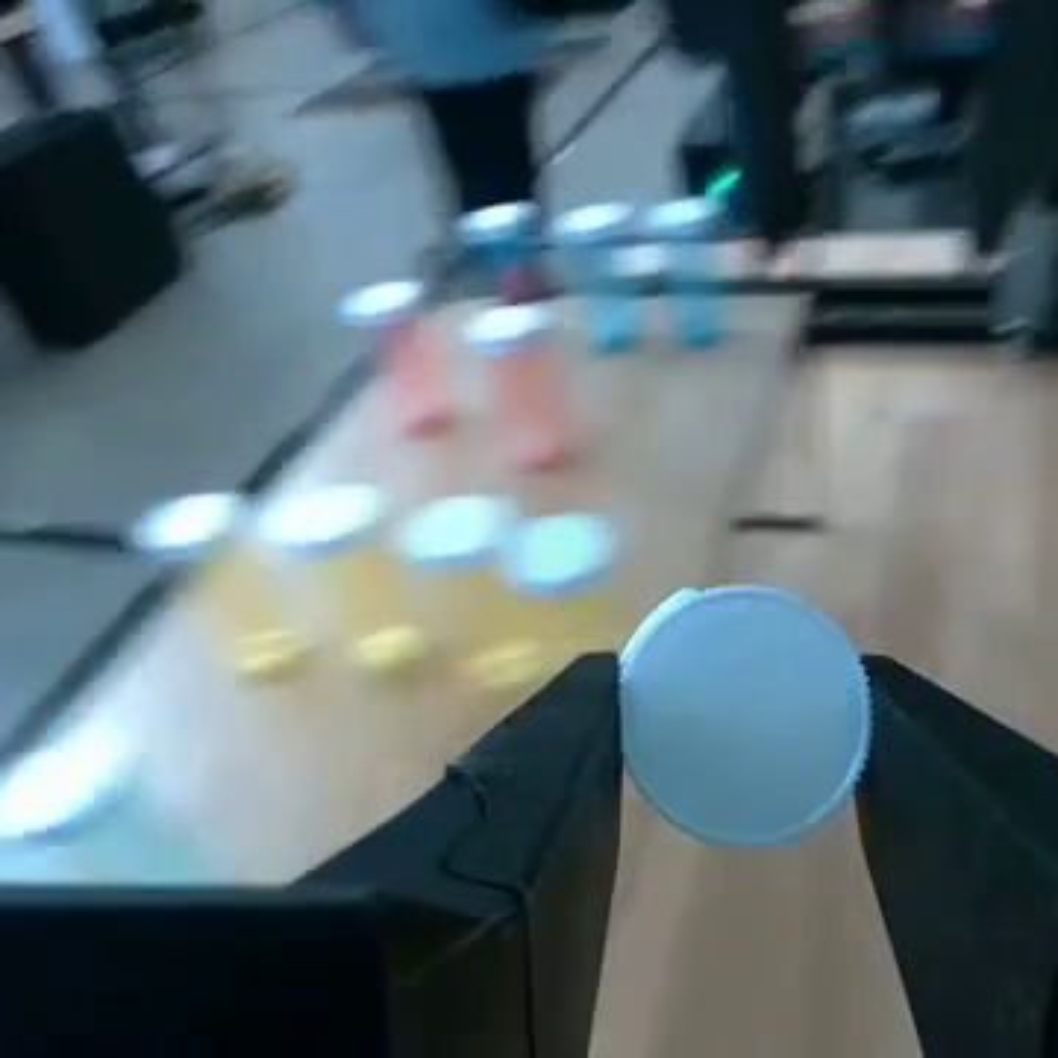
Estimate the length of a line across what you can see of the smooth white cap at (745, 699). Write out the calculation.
True size ~ 2.6 cm
Endpoints: (745, 586), (745, 844)
Size in pixels = 844 - 586 = 258 px
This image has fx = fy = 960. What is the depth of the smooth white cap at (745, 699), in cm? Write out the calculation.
Depth = focal length * true size / size in pixels = 960 * 2.6 / 258 = 9.7 cm
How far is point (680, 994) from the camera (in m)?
0.359
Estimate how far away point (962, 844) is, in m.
0.076
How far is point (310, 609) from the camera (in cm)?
33.6
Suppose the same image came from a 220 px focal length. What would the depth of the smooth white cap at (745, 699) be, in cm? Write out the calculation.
Depth = focal length * true size / size in pixels = 220 * 2.6 / 258 = 2.2 cm
